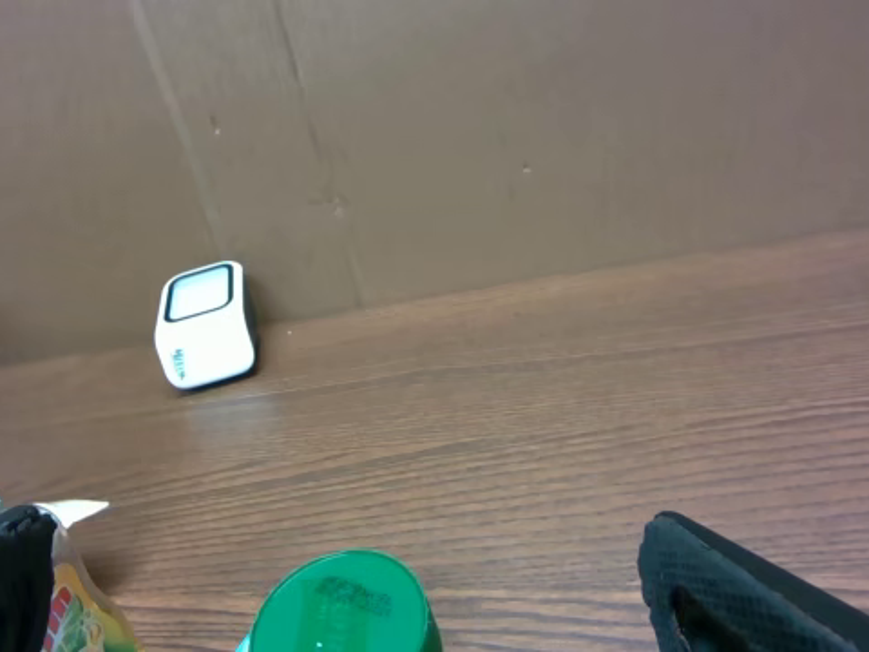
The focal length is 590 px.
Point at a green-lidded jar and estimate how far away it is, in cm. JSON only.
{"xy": [348, 605], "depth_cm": 20.9}
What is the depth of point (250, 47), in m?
0.559
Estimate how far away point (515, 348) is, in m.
0.499
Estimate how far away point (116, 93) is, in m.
0.606
